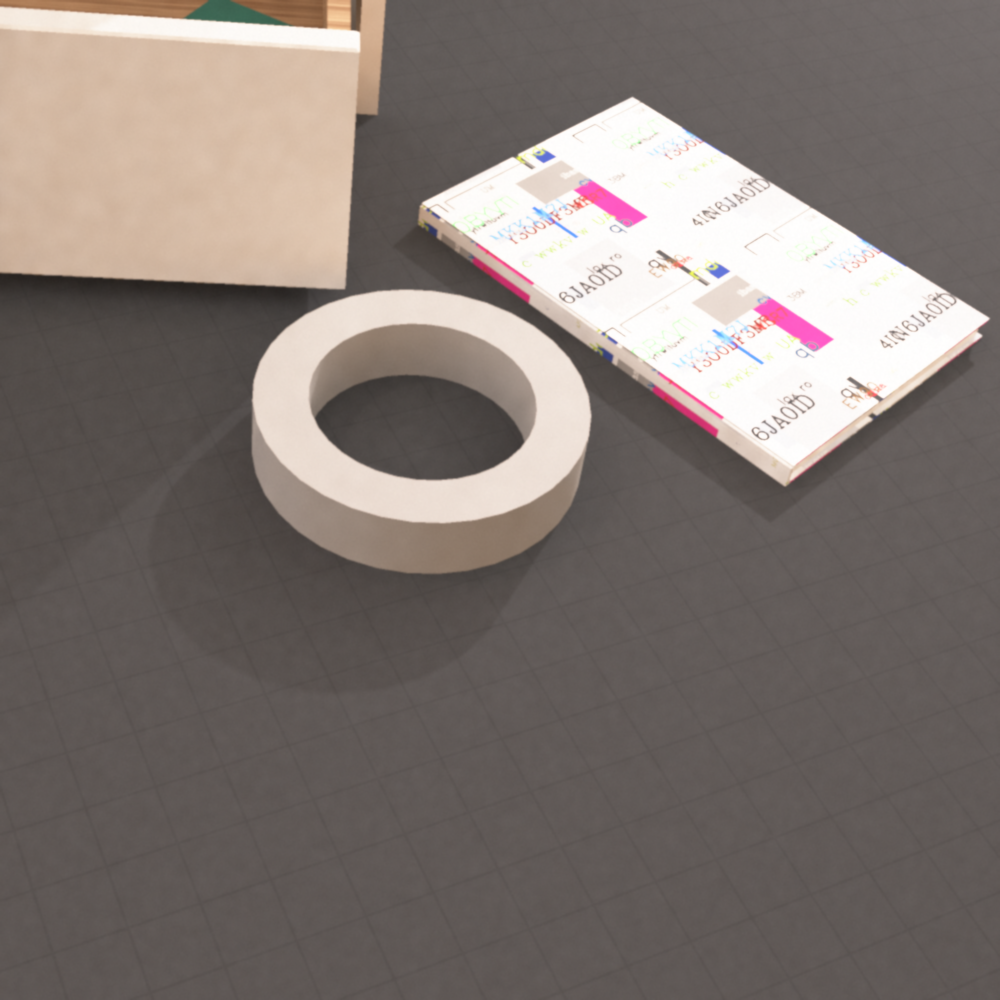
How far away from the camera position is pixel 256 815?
466 mm

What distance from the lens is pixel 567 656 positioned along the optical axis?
518 mm

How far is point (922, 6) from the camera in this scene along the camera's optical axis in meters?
0.83

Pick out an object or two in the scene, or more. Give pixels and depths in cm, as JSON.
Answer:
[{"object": "book", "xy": [706, 284], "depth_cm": 63.9}]

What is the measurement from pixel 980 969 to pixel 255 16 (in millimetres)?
440

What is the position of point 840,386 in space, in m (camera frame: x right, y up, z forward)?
(0.123, 0.041, 0.607)

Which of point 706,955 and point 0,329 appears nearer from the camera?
point 706,955

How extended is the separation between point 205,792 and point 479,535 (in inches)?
4.68

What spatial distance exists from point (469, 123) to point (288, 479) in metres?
0.24

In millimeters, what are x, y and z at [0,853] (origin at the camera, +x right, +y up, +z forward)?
(-134, -95, 449)

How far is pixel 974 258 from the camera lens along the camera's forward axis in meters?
0.69

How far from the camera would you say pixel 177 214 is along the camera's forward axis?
22.89 inches

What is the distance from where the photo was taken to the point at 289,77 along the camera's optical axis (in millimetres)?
545

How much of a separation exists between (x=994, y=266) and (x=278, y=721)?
0.37m

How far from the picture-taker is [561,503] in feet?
1.80

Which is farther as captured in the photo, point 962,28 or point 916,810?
point 962,28

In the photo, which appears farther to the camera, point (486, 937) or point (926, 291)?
point (926, 291)

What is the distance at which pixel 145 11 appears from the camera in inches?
28.40
